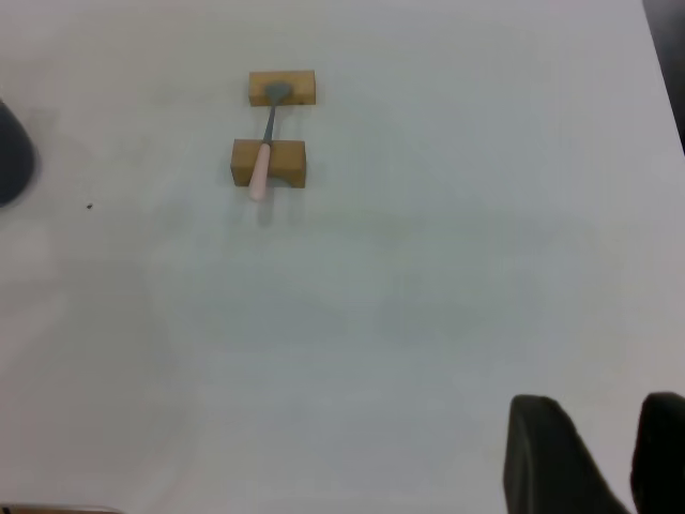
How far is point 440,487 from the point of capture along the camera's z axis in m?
0.447

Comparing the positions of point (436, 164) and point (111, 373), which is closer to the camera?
point (111, 373)

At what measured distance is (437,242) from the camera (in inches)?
21.26

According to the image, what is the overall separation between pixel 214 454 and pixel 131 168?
26.2 centimetres

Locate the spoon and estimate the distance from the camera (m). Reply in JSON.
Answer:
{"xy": [263, 150], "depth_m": 0.543}

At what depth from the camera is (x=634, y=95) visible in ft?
2.037

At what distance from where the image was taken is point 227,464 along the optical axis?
1.482ft

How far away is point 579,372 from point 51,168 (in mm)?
464

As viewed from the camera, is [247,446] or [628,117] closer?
[247,446]

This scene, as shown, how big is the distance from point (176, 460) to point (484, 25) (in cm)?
50.4

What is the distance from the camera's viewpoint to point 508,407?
1.549ft

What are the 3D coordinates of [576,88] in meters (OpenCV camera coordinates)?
(0.227, -0.166, 0.624)

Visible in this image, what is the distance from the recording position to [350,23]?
66.2cm

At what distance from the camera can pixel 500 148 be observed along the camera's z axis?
23.15 inches

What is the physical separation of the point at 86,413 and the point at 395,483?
0.224 metres

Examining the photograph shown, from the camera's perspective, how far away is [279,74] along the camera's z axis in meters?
0.609

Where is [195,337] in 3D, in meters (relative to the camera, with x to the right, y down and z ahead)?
(-0.108, 0.057, 0.496)
